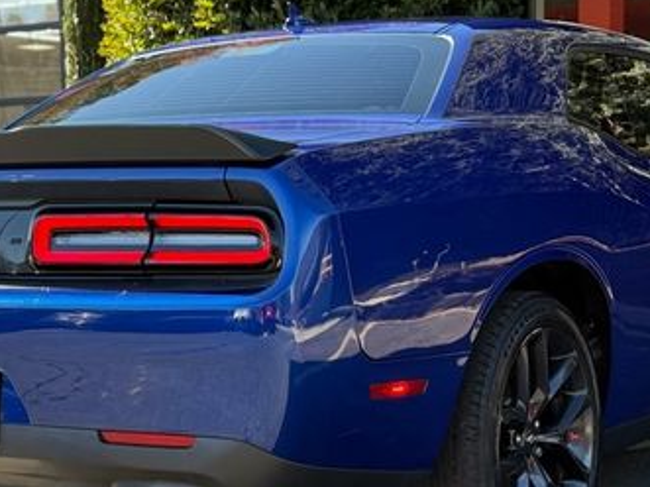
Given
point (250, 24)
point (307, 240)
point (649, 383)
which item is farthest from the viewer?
point (250, 24)

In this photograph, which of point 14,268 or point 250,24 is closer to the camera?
point 14,268

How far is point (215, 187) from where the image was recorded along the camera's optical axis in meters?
2.84

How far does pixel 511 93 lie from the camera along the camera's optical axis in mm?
3751

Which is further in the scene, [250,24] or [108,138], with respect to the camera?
[250,24]

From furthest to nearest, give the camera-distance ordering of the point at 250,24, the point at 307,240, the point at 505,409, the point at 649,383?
the point at 250,24 → the point at 649,383 → the point at 505,409 → the point at 307,240

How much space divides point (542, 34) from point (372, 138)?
1190 millimetres

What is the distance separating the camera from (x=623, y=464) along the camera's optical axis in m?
4.99

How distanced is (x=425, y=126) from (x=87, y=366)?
3.45 ft

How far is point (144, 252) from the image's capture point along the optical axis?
288 cm

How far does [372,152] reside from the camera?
3049 mm

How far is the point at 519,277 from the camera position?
3.46m

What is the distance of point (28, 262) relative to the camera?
299cm

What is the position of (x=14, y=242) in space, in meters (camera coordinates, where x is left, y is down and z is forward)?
(0.70, 0.00, 3.02)

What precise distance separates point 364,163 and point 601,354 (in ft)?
3.92

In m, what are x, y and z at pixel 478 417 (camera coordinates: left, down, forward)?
(-0.36, 0.41, 3.18)

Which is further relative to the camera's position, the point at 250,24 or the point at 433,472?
the point at 250,24

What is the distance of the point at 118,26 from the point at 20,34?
5.26 metres

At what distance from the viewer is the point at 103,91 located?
4419 mm

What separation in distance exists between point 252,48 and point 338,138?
131 cm

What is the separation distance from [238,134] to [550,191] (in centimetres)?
101

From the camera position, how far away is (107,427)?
286cm

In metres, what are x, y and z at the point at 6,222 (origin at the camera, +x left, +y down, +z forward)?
(0.73, -0.05, 3.04)
